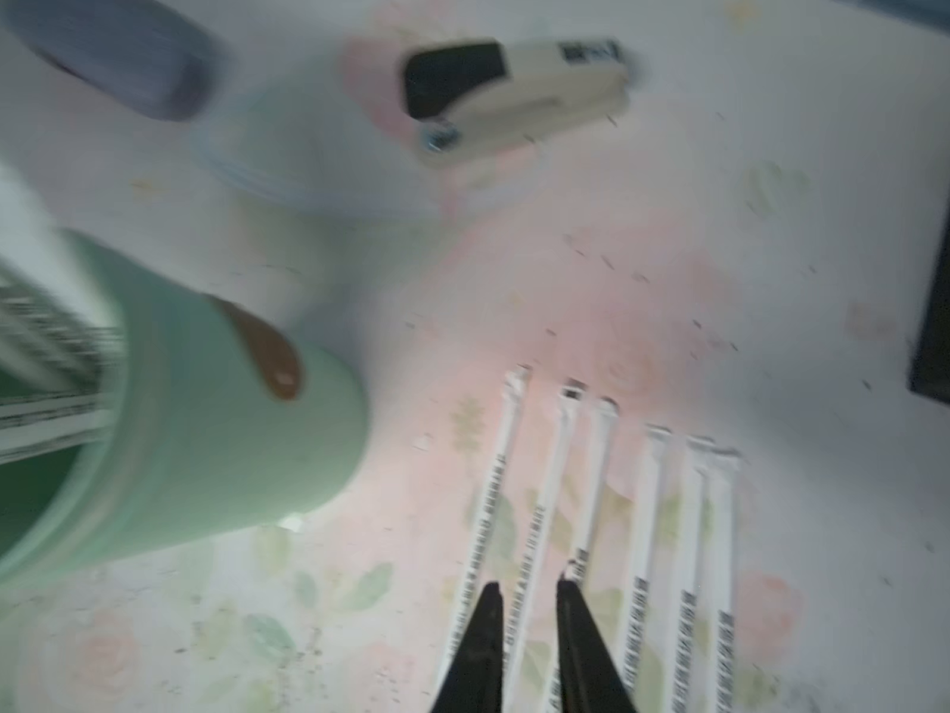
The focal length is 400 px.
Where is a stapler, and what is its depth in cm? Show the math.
Location: (518, 90)
Opposite edges: (407, 113), (629, 64)
Size in the image = sqrt((629 - 407)^2 + (113 - 64)^2) = 227 px
True size ≈ 15.1 cm
Depth = focal length * true size / size in the image = 400 * 15.1 / 227 = 26.6 cm
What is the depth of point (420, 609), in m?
0.241
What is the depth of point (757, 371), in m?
0.255
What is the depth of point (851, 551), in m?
0.234
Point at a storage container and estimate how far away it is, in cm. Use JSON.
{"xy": [202, 431], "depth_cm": 13.9}
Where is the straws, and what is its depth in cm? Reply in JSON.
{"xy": [555, 469], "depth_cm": 24.9}
